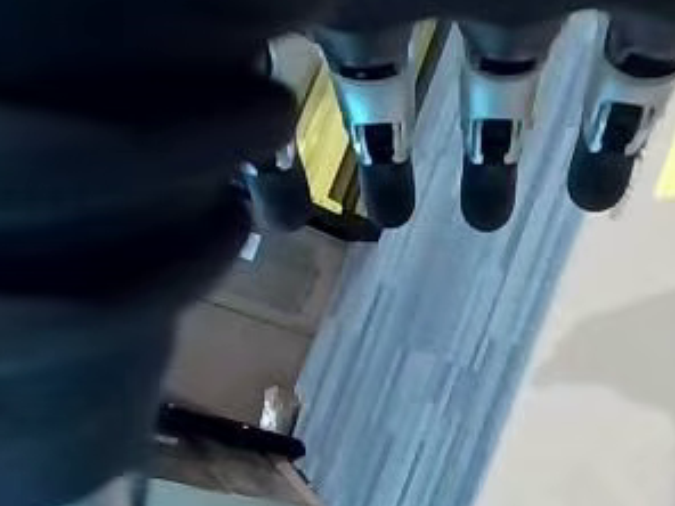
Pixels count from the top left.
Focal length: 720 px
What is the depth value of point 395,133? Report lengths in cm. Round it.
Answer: Approx. 17 centimeters.
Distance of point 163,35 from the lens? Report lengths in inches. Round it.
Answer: Approx. 2 inches.
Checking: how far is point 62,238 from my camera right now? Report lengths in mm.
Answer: Approx. 57 millimeters.
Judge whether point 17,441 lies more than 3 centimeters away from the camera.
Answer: Yes.
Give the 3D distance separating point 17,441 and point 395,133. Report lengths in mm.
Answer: Approx. 124 millimeters.
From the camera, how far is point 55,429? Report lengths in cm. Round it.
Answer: Approx. 6 centimeters.
